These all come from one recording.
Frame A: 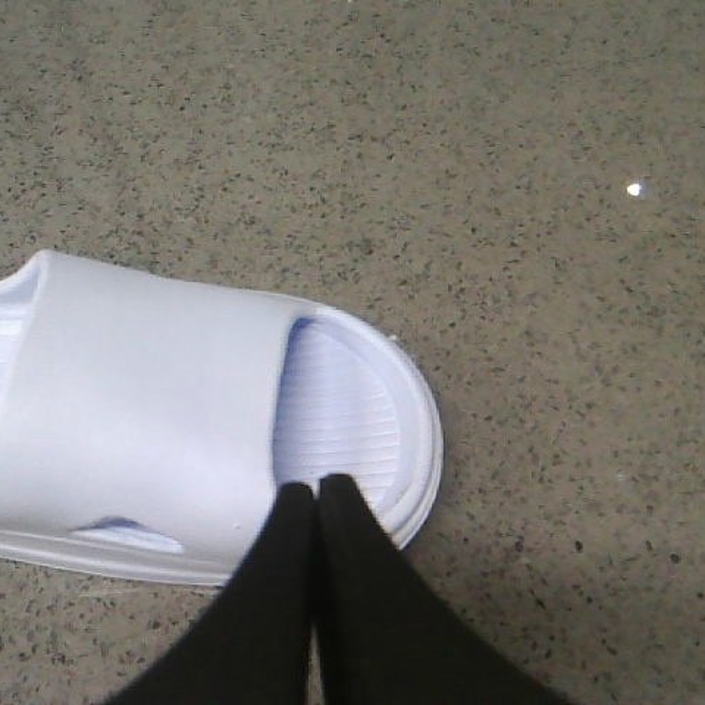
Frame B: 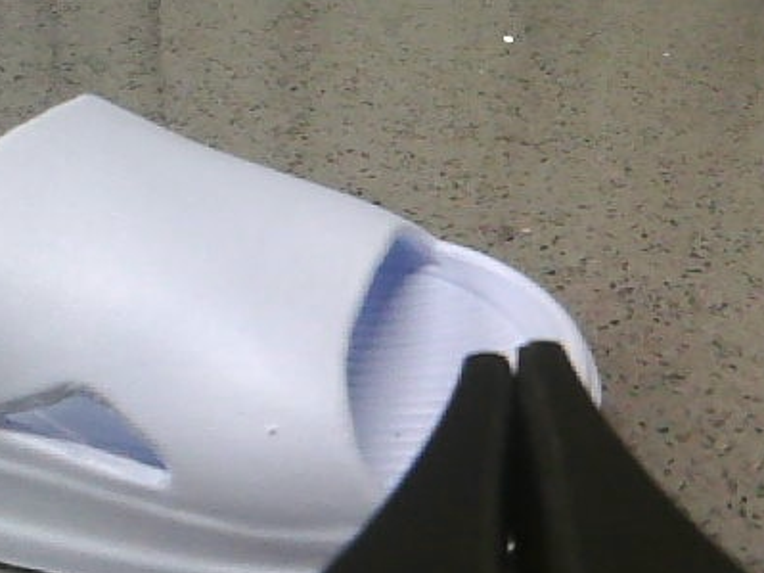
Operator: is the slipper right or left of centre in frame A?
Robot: left
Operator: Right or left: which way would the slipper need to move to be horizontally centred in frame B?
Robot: right
